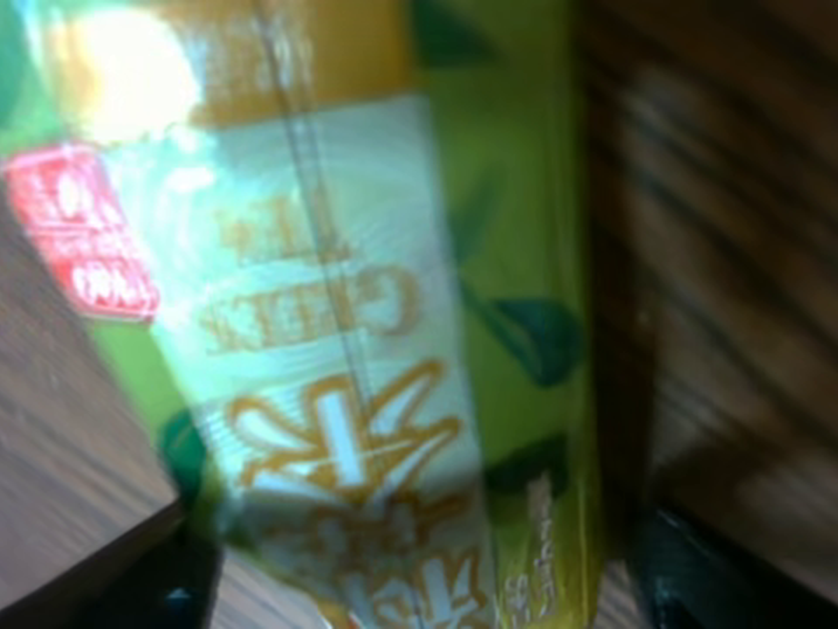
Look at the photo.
> Which way is the green packet, left or right of the gripper jaws?
Going by the photo, left.
> Teleop question: on the wrist feed, do I drive up or down to aim at the green packet?
Up, toward the green packet.
